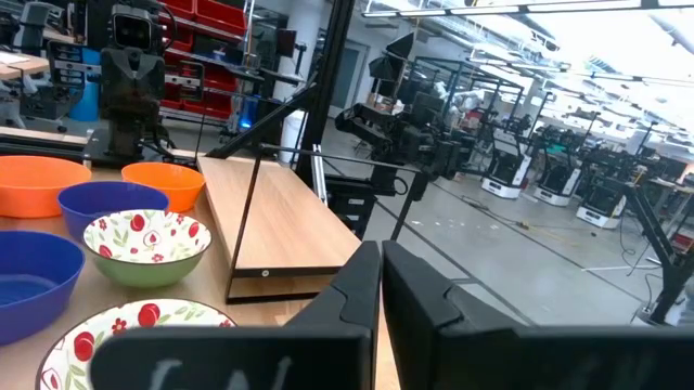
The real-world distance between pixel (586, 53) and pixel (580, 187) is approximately 1.49 m.
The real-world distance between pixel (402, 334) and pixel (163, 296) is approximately 0.36 m.
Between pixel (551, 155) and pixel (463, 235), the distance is 1.86 m.
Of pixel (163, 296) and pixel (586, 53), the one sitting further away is pixel (586, 53).
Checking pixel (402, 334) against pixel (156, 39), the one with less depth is pixel (402, 334).
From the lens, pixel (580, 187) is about 4.10 m away.
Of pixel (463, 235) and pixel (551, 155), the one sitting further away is pixel (551, 155).
